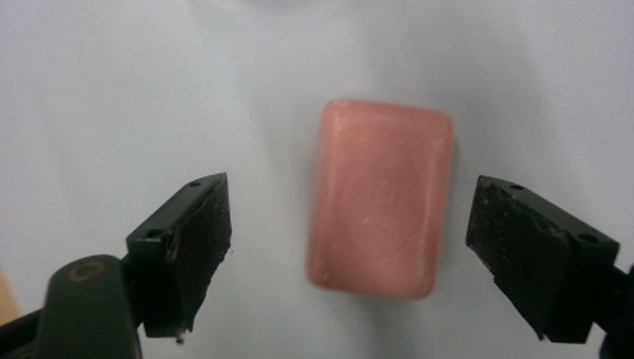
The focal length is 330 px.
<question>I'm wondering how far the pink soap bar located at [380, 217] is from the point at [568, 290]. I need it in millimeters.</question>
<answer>About 64 millimeters apart.</answer>
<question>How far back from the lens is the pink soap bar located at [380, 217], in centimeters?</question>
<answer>12 centimeters, roughly.</answer>
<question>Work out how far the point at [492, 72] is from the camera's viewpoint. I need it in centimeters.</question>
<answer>15 centimeters from the camera.</answer>
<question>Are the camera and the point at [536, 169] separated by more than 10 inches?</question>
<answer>Nope</answer>
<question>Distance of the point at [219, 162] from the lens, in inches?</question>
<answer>Depth: 6 inches.</answer>
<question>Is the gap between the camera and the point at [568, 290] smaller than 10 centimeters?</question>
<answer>Yep</answer>
